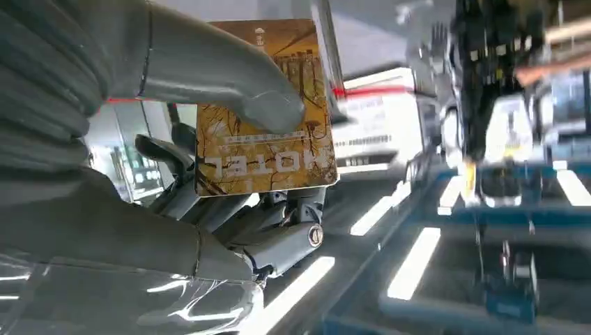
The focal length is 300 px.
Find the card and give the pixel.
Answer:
(268, 160)

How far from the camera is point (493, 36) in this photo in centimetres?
172.4
